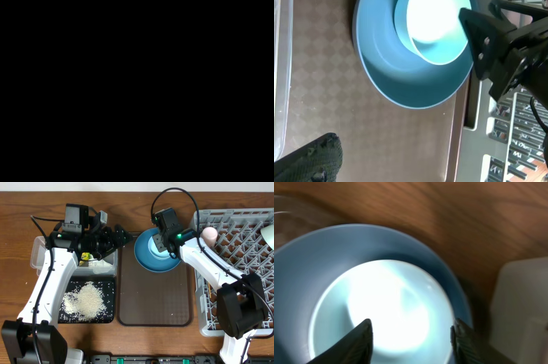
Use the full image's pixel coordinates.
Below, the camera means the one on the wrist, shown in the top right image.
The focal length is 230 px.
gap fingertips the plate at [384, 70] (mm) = 221
